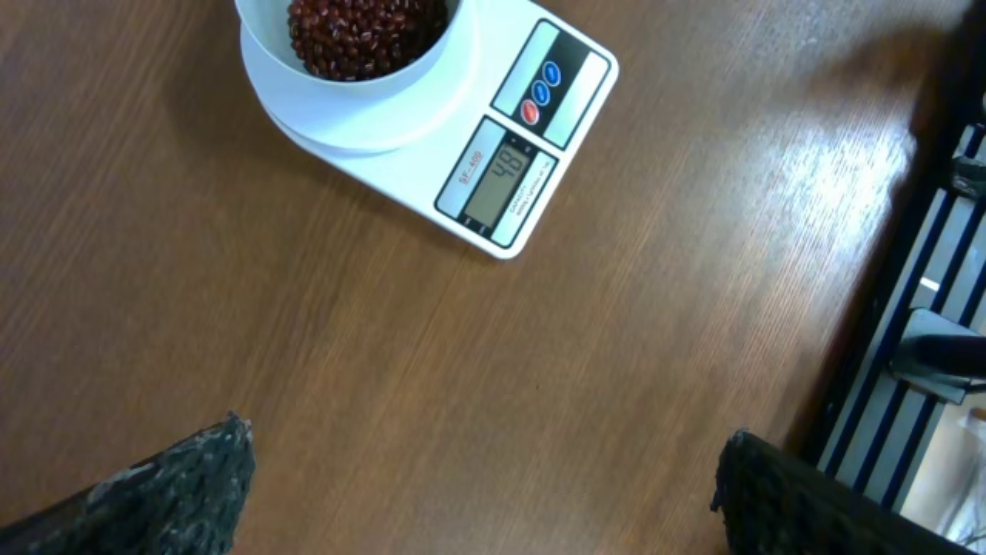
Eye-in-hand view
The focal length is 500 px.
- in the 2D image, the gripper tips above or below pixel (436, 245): below
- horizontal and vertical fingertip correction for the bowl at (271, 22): left 12.3 cm; up 7.9 cm
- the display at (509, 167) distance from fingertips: 24.6 cm
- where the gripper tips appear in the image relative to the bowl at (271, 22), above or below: below
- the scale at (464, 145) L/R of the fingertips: left
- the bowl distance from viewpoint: 27.6 cm
